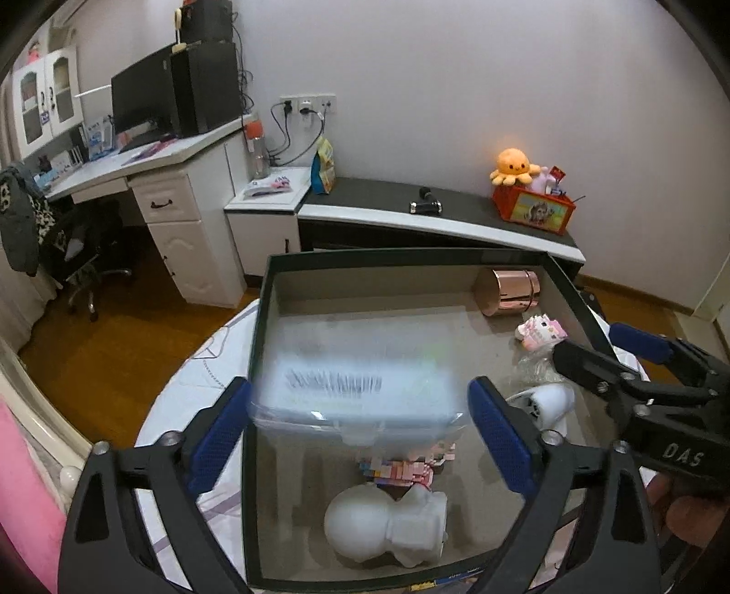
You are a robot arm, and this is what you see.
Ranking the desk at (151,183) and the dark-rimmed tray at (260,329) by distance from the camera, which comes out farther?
desk
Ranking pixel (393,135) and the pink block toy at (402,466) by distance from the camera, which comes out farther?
pixel (393,135)
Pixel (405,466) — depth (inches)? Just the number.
5.6
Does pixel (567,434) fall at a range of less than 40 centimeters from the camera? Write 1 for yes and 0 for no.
1
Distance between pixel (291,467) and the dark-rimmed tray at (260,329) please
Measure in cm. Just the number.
9.7
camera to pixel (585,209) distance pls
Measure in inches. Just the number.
41.2
